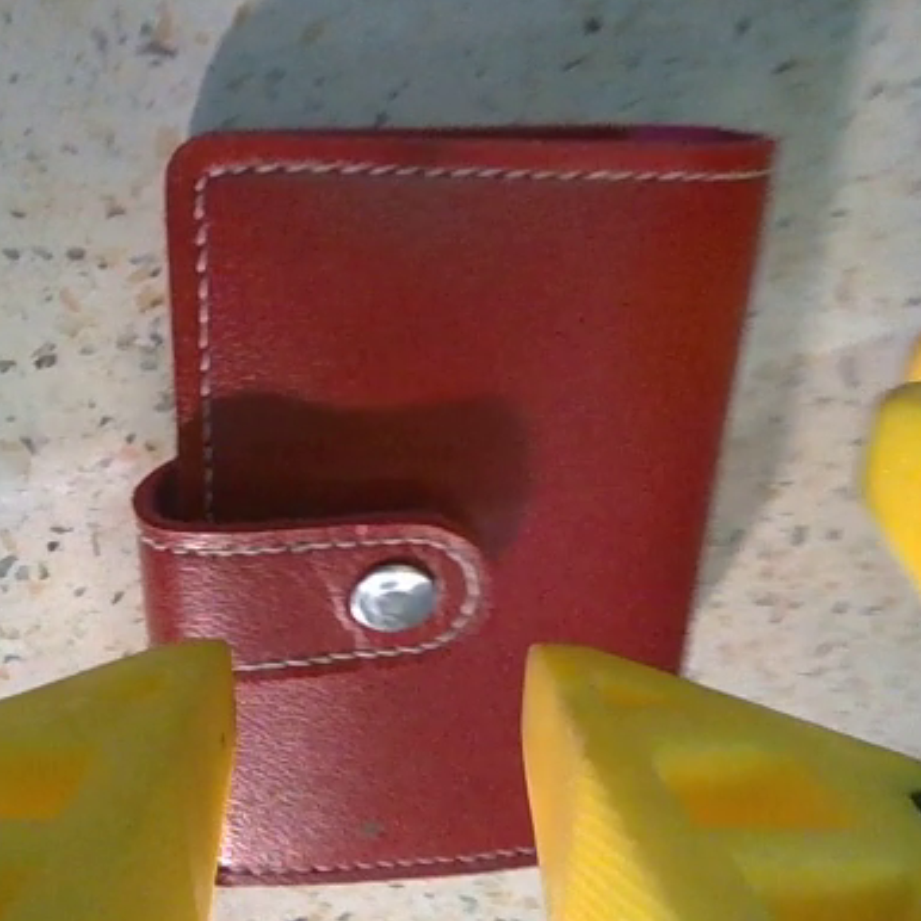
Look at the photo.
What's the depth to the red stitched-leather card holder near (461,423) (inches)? The depth is 4.3 in.
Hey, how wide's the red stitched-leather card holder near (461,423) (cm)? It's about 7.4 cm across.
